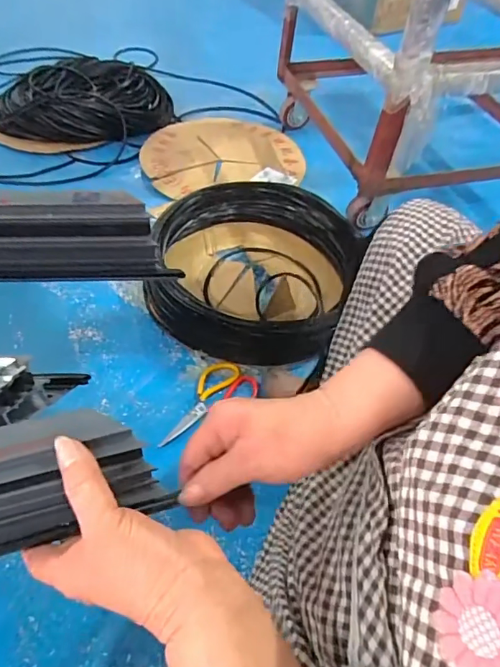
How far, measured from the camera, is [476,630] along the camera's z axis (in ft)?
0.564

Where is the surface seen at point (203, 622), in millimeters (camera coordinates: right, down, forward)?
(-24, 137, 224)

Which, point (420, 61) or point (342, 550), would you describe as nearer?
point (342, 550)

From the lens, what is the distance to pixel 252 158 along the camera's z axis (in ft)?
4.652

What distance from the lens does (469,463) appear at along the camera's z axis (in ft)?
0.724

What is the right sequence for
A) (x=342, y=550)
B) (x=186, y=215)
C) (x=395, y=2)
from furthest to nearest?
(x=395, y=2) → (x=186, y=215) → (x=342, y=550)

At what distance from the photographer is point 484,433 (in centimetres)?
22.8

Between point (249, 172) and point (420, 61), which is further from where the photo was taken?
point (249, 172)

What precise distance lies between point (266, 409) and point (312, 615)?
5.63 inches

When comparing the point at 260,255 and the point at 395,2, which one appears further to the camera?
the point at 395,2

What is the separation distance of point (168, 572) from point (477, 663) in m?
0.132

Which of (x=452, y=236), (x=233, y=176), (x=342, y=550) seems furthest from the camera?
(x=233, y=176)

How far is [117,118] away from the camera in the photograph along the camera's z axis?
136.5 cm

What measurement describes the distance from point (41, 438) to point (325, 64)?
60.51 inches

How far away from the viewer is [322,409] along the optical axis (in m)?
0.312

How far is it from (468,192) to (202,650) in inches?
53.79

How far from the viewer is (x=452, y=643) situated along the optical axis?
17.8 centimetres

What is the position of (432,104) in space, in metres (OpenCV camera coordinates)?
(0.330, -0.427, 0.951)

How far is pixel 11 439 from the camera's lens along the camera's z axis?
259mm

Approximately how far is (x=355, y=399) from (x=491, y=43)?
176.2cm

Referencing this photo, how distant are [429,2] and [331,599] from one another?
91.4 cm

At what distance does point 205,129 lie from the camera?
1.477 m

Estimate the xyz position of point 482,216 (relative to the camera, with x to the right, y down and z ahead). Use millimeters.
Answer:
(591, -304, 1344)
